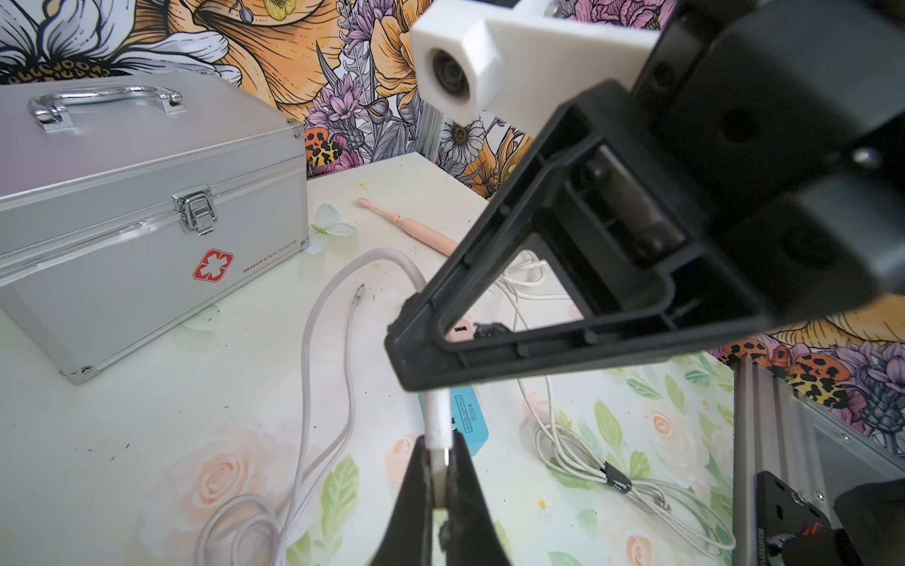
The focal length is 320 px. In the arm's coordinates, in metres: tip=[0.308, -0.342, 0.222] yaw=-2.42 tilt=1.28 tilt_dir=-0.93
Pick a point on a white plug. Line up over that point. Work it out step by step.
White plug: pixel (437, 421)
Going straight down, the gripper lands at: (443, 453)
Offset right in the image ≈ -0.006 m
Offset up in the image ≈ 0.002 m
Image right, in the arm's axes = (cos(yaw), sin(yaw)) = (cos(-2.42), sin(-2.42)) = (-0.751, -0.661)
Image up, in the arm's axes = (-sin(yaw), cos(yaw)) = (0.661, -0.751)
Move = offset right × image right + offset up × image up = -0.006 × (-0.751, -0.661) + 0.002 × (0.661, -0.751) = (0.006, 0.002) m
New position = tip + move = (0.308, -0.342) + (0.006, 0.002) = (0.314, -0.340) m
Length of the move = √(0.006² + 0.002²) = 0.006 m
Lined up already (within 0.02 m)? 0.006 < 0.02, so yes
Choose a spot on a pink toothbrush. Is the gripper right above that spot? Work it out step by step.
Pink toothbrush: pixel (407, 225)
Going straight down, the gripper lands at: (443, 453)
Offset right in the image ≈ -0.003 m
Offset up in the image ≈ 0.392 m
Image right, in the arm's axes = (cos(yaw), sin(yaw)) = (cos(-2.42), sin(-2.42)) = (-0.751, -0.661)
Image up, in the arm's axes = (-sin(yaw), cos(yaw)) = (0.661, -0.751)
Move = offset right × image right + offset up × image up = -0.003 × (-0.751, -0.661) + 0.392 × (0.661, -0.751) = (0.261, -0.292) m
New position = tip + move = (0.308, -0.342) + (0.261, -0.292) = (0.569, -0.634) m
Length of the move = √(0.261² + (-0.292)²) = 0.392 m
Lined up (within 0.02 m)? 0.392 ≥ 0.02, so no
